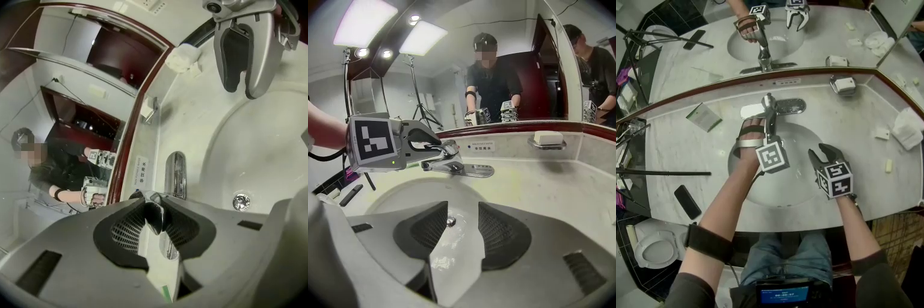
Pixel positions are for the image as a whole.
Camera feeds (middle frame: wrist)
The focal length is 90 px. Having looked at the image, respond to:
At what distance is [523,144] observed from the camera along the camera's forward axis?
0.267 m

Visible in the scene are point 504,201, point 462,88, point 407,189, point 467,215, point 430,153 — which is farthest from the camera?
point 462,88

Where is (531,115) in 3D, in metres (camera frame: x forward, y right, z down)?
(1.114, 1.037, -0.593)

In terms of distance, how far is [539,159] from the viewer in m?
0.255

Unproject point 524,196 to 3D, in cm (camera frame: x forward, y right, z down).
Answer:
(16.5, 13.9, 9.5)

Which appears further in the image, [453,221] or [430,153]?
[453,221]

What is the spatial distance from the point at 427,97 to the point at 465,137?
5.749 feet

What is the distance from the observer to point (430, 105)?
1678 millimetres

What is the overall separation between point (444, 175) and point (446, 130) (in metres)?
0.203

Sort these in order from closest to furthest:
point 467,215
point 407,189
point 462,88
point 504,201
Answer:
point 504,201
point 467,215
point 407,189
point 462,88

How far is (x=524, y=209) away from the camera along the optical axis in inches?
5.48

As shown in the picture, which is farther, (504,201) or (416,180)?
(416,180)

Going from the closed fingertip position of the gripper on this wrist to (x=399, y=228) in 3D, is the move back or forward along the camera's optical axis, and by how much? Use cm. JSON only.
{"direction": "back", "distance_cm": 6.0}

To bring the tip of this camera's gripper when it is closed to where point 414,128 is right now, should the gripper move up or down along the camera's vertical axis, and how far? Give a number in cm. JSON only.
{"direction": "up", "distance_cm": 11.1}

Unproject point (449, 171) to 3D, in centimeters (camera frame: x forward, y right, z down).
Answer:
(33.0, -4.6, 6.6)

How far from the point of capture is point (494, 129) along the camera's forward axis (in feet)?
0.975

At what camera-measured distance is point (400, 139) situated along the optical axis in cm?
14.7

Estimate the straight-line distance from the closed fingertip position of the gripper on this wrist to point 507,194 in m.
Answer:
0.141

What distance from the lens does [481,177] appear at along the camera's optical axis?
10.42 inches

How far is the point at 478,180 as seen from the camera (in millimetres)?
259

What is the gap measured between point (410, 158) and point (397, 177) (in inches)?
11.53

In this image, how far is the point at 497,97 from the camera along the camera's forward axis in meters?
0.777

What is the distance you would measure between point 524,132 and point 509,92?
0.748 meters

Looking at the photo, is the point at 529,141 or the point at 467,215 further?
the point at 467,215

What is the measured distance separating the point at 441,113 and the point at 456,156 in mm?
1942

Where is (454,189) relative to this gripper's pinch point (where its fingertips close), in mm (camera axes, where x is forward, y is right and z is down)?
(192, -20, 65)

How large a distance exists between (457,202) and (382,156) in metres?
0.288
